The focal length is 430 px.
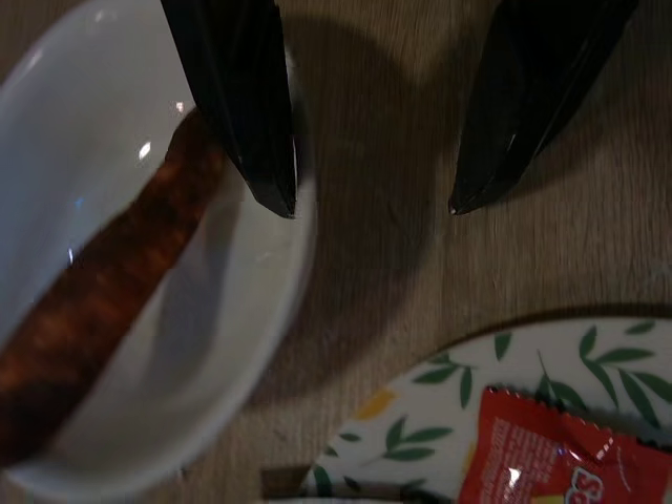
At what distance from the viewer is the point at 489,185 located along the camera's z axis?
0.296ft

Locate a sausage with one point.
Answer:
(106, 305)
